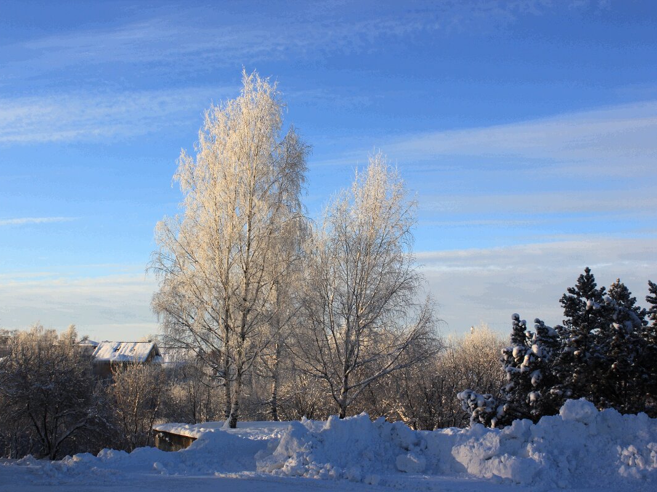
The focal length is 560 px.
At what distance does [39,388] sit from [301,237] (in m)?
16.1

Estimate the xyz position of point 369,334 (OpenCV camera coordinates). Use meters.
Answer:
(1.70, 3.66, 23.40)

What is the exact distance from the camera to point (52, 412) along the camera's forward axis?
2912cm

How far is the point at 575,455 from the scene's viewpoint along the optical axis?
12.6 m

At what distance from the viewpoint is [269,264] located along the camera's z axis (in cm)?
2164

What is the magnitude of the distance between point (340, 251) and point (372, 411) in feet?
44.4

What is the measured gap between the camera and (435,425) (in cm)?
3173

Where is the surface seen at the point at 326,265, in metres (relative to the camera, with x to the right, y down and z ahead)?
(-0.11, 0.84, 23.88)

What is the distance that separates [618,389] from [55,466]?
1542cm

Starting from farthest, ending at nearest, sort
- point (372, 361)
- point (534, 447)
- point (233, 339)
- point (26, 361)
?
point (26, 361) → point (372, 361) → point (233, 339) → point (534, 447)

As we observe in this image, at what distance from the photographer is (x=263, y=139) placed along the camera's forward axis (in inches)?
846

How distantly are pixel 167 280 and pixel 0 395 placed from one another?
14974mm

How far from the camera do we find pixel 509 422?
1714 cm

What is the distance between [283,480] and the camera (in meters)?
12.1

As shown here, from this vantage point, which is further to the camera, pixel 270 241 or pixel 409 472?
pixel 270 241

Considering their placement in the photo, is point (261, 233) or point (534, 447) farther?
point (261, 233)

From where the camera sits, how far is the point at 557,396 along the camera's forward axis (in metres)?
16.7

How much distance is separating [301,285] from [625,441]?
13253mm

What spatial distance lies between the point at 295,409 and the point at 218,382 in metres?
10.7

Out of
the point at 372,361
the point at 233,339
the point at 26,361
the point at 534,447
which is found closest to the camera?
the point at 534,447

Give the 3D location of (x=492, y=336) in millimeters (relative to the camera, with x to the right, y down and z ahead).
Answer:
(18355, 10074, 63353)

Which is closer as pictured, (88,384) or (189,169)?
(189,169)

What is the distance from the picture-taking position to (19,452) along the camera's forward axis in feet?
113
